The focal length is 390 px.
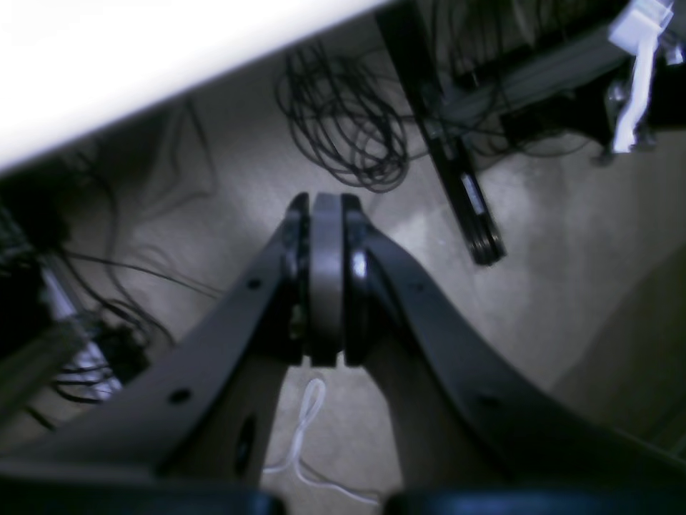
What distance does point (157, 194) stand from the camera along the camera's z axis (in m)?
0.640

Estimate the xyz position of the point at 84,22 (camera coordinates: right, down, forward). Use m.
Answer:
(-0.069, -0.063, 0.102)

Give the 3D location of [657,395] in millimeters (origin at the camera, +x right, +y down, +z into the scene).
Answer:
(948, 416, 1197)

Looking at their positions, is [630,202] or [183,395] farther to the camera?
[630,202]

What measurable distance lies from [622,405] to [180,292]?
1.249 m

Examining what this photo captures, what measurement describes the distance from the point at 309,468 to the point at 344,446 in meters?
0.087

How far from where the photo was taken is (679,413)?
122.3cm

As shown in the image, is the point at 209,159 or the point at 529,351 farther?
the point at 529,351

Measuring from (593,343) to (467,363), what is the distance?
124.1 cm

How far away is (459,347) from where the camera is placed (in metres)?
0.066

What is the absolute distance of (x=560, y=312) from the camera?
1.033 m

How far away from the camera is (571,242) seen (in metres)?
1.020

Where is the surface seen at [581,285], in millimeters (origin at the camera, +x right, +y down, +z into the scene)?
(628, 75, 1048)

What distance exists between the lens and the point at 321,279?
9.0cm

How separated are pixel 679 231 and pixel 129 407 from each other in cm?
150.9

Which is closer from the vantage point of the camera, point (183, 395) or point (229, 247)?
point (183, 395)

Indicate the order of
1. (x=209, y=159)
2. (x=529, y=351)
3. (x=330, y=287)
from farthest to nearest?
(x=529, y=351), (x=209, y=159), (x=330, y=287)

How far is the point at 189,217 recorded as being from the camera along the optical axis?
667mm

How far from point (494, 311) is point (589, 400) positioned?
0.437 metres

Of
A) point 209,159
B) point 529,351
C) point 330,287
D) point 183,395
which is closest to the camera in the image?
point 183,395

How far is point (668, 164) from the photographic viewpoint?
1118 mm

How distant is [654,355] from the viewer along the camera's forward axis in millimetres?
1176

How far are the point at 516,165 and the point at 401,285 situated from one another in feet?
3.160
